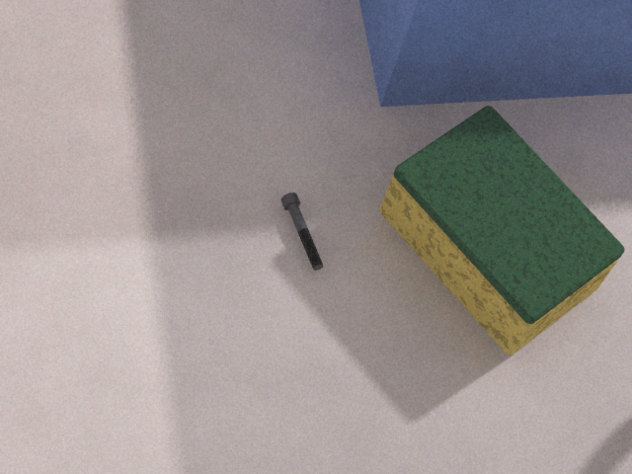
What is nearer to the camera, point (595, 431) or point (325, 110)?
point (595, 431)

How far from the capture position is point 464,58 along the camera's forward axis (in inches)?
28.41

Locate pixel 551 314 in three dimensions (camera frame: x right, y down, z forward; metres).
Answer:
(0.100, 0.033, 0.684)

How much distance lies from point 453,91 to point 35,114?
0.191 m

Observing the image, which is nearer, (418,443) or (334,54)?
(418,443)

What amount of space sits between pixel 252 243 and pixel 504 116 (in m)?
0.140

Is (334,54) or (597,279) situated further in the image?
(334,54)

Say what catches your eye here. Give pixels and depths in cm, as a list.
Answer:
- sponge (499, 228): 68.2 cm

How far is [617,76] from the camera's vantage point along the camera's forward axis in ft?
2.483

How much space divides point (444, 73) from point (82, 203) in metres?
0.173

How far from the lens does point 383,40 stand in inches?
28.91

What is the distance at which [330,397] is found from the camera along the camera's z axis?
0.678 m

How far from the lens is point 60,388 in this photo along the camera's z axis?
662mm

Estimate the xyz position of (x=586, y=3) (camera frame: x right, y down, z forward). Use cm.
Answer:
(11.6, -10.0, 69.6)

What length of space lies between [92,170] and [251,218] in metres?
0.073

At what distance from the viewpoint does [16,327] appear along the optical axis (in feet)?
2.201

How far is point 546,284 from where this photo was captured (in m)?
0.673

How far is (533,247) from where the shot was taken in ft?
2.233
